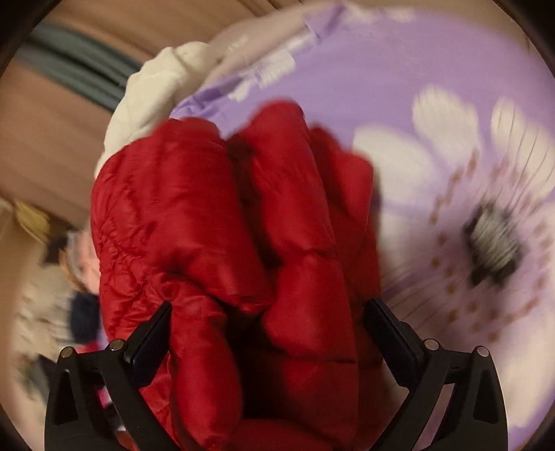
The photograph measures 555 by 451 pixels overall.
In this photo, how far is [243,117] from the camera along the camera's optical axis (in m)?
0.285

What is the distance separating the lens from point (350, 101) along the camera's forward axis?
0.526 ft

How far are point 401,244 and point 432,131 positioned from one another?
0.084 meters

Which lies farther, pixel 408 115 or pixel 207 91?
pixel 207 91

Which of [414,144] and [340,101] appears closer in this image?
[414,144]

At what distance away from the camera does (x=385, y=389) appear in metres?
0.084

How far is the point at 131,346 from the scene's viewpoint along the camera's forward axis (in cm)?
6.3

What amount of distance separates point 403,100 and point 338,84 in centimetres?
8.4

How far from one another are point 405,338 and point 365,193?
0.272 feet

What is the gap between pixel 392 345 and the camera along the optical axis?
7.5 cm

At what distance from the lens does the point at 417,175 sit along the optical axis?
10.5 cm

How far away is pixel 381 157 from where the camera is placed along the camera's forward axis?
0.410ft

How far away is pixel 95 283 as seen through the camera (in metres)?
0.607

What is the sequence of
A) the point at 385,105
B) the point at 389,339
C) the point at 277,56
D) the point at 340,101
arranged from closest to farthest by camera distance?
the point at 389,339 < the point at 385,105 < the point at 340,101 < the point at 277,56

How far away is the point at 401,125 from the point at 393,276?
107 millimetres

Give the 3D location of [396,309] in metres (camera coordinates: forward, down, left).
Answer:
(0.094, 0.037, -0.062)

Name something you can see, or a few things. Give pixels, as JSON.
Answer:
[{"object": "jacket", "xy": [222, 243]}]

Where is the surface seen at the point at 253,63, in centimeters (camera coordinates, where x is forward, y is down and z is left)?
(34.5, -37.6, 4.8)
